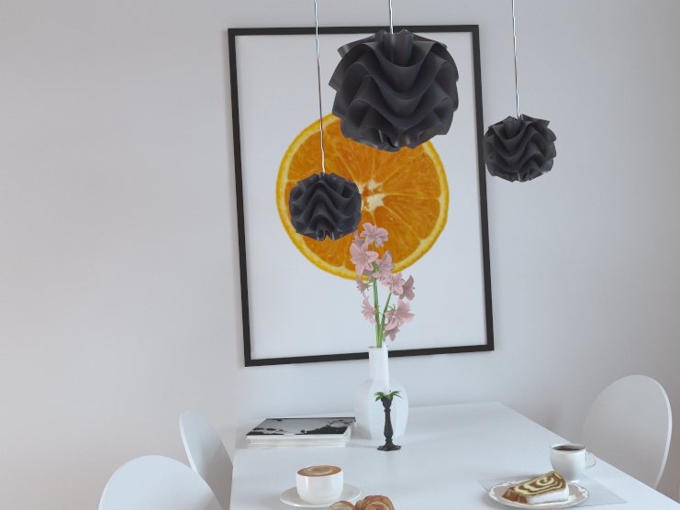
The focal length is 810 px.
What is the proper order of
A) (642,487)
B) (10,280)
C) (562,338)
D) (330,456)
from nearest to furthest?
(642,487) < (330,456) < (10,280) < (562,338)

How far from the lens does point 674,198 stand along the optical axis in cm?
271

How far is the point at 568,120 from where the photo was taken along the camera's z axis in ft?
8.75

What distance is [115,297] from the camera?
98.6 inches

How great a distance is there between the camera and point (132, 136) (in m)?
2.51

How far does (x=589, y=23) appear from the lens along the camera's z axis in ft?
8.79

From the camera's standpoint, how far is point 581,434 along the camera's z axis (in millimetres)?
2664

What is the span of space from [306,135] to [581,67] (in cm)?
94

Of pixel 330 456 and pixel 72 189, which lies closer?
pixel 330 456

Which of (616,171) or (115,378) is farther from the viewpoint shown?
(616,171)

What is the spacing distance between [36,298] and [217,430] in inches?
26.9

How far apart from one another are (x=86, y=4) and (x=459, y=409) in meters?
1.69

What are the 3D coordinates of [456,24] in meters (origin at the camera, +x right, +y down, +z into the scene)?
(0.38, -0.74, 2.63)

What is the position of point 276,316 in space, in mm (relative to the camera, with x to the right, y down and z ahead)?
(-198, 194, 2547)

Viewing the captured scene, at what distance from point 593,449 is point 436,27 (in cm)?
141

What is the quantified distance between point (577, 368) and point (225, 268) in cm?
119

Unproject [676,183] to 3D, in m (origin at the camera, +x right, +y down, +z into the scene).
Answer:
(1.13, -0.24, 2.71)

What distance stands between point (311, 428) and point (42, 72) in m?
1.35

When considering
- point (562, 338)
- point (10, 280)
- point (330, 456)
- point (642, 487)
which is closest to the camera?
point (642, 487)

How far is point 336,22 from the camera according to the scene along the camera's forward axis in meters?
2.59

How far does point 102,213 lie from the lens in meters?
2.50

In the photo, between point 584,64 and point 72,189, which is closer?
point 72,189

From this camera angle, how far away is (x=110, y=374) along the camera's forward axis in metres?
2.50
